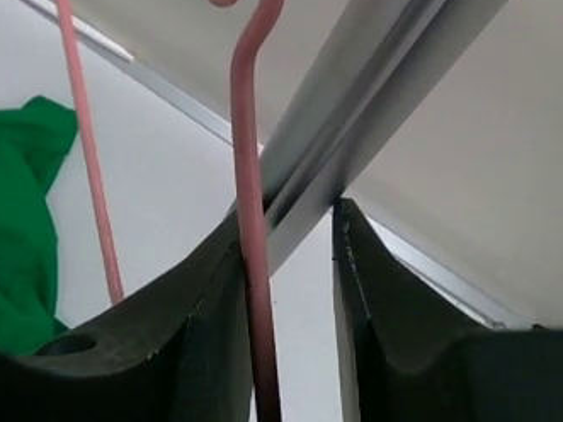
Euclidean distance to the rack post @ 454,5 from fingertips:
0.07 meters
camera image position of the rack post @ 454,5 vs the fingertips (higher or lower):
higher
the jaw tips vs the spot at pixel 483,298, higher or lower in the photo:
higher
